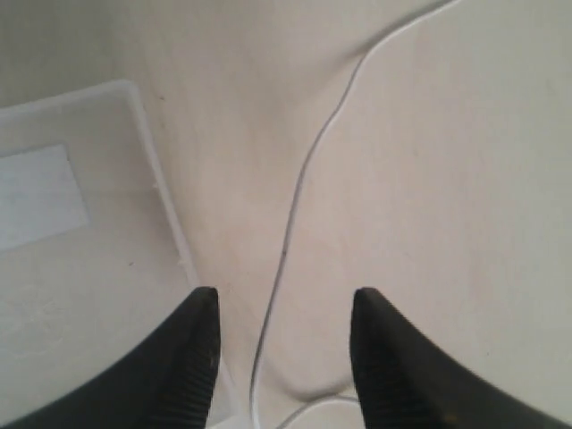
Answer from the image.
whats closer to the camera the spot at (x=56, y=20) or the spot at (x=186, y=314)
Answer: the spot at (x=186, y=314)
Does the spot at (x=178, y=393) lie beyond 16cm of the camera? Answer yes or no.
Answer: no
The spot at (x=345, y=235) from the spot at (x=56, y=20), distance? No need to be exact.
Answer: approx. 11cm
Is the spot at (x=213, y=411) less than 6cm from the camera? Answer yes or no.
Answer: no
